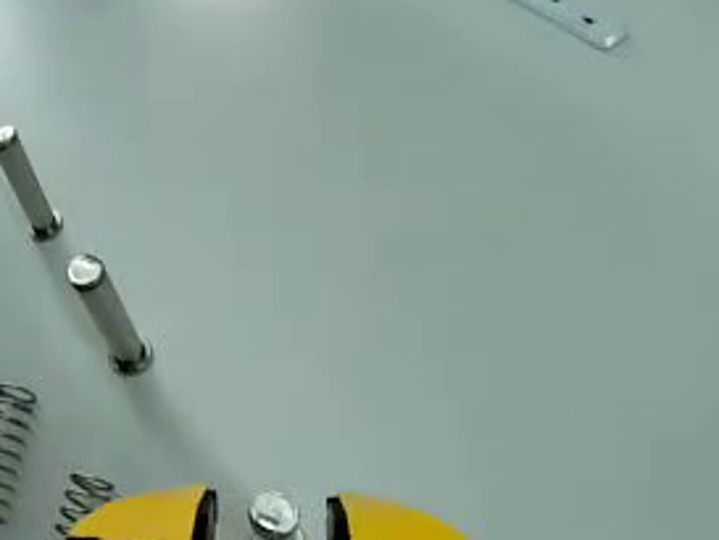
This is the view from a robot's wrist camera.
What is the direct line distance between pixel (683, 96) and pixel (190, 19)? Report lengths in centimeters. 35.7 centimetres.
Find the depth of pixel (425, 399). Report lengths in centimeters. 20.3 centimetres.
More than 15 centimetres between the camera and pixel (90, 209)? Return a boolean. True
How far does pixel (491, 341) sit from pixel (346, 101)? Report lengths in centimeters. 15.5 centimetres.
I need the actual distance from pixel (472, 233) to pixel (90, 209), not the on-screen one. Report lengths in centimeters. 17.6 centimetres.
